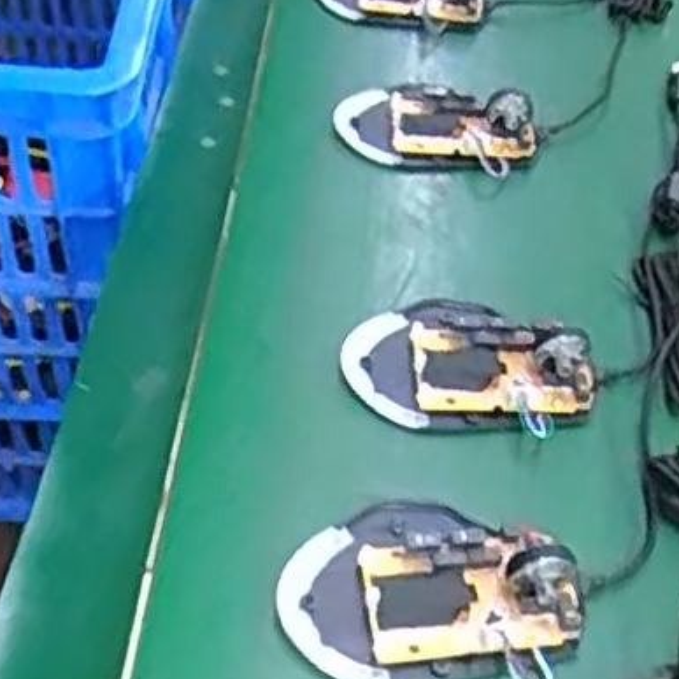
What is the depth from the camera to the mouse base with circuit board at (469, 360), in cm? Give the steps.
Opposite edges: (339, 363), (599, 376)
Physical size across the view: about 11.7 cm
Size in pixels = sqrt((599 - 339)^2 + (376 - 363)^2) = 260 px
Focal length: about 1080 px
Distance = focal length * physical size / size in pixels = 1080 * 11.7 / 260 = 48.6 cm
